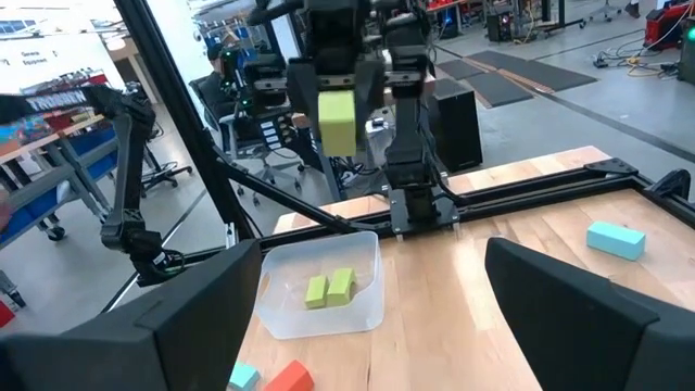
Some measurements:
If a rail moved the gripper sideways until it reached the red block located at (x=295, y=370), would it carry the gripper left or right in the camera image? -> left
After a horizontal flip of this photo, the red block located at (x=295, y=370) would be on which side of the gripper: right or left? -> right
